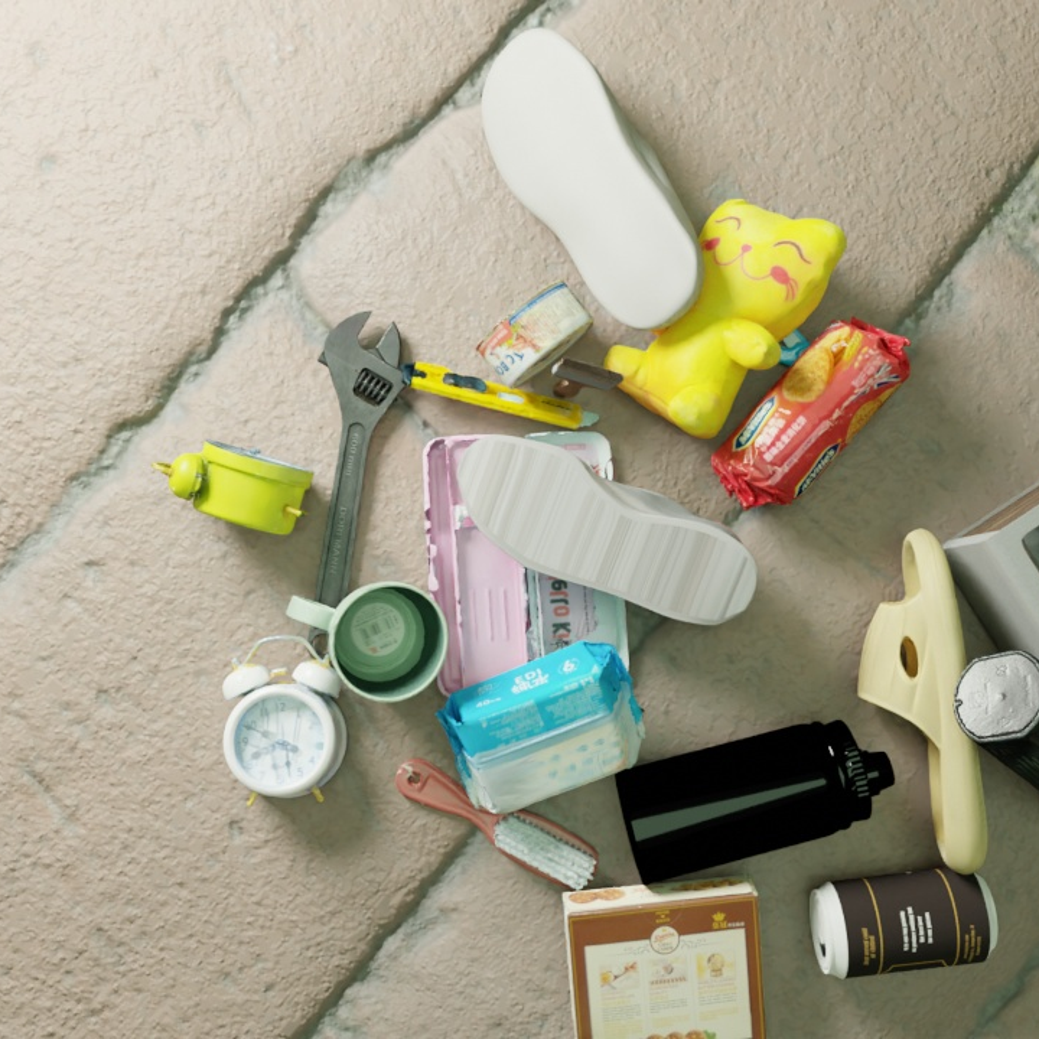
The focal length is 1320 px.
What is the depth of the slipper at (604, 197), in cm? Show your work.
Edges: (499, 53), (680, 316)
Physical span parallel to the image plane ≈ 24.8 cm
Span in the image = √((680 - 499)² + (316 - 53)²) = 319 px
Distance = focal length · physical span / span in the image = 1320 · 24.8 / 319 = 102.6 cm
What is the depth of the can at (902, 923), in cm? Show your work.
Edges: (811, 933), (995, 910)
Physical span parallel to the image plane ≈ 14.1 cm
Span in the image = √((995 - 811)² + (933 - 910)²) = 185 px
Distance = focal length · physical span / span in the image = 1320 · 14.1 / 185 = 100.6 cm
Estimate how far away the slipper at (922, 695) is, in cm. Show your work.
Edges: (916, 529), (959, 874)
Physical span parallel to the image plane ≈ 26.2 cm
Span in the image = √((959 - 916)² + (874 - 529)²) = 348 px
Distance = focal length · physical span / span in the image = 1320 · 26.2 / 348 = 99.4 cm
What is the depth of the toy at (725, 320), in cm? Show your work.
Edges: (822, 218), (668, 422)
Physical span parallel to the image plane ≈ 19.6 cm
Span in the image = √((822 - 668)² + (422 - 218)²) = 256 px
Distance = focal length · physical span / span in the image = 1320 · 19.6 / 256 = 101.1 cm
